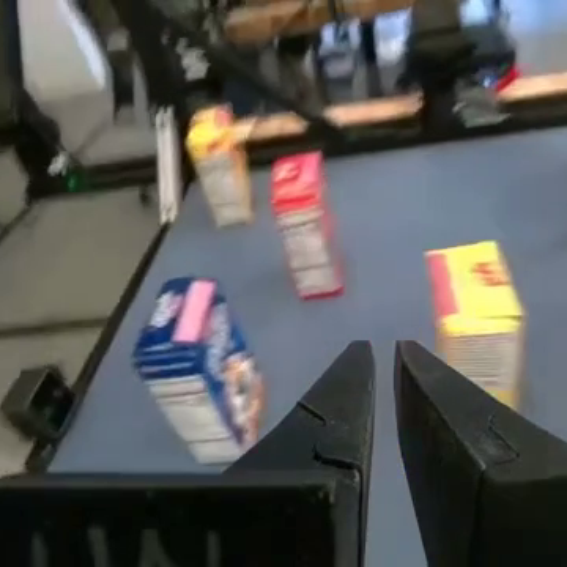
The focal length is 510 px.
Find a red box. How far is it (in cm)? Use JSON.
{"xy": [303, 214], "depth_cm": 40.0}
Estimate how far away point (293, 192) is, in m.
0.394
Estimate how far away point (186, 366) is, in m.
0.249
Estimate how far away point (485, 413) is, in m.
0.072
